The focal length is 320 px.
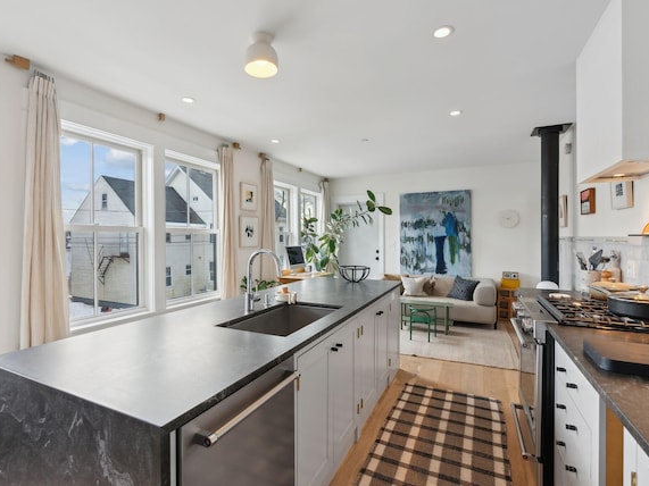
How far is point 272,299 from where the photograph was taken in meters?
2.20

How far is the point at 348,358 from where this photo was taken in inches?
74.2

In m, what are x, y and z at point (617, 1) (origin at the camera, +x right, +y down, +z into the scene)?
(1.32, -1.09, 1.52)

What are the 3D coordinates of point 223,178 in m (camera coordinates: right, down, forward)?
(-1.24, -0.78, 3.90)

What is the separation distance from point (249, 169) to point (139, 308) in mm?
2281

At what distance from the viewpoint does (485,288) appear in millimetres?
4759

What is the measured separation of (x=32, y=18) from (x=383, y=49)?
2.06 m

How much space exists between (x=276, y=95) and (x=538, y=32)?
188 cm

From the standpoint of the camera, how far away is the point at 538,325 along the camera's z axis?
160 cm

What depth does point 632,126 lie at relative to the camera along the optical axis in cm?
141

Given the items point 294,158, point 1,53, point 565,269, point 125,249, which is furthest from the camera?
point 294,158

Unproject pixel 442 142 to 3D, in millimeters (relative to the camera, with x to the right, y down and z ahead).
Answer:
(1553, -1331, 4347)

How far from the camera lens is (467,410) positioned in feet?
8.15

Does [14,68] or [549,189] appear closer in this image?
[14,68]

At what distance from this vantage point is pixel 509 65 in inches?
92.9

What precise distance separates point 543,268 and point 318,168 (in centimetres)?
376

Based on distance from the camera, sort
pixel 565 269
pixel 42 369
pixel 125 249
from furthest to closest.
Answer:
pixel 565 269 > pixel 125 249 > pixel 42 369

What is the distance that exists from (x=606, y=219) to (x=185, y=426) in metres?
3.30

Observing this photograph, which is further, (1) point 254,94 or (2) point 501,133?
(2) point 501,133

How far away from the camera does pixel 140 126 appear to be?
299 cm

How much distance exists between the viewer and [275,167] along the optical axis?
515 centimetres

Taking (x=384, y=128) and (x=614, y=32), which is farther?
(x=384, y=128)

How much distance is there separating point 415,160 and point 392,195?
1.17m
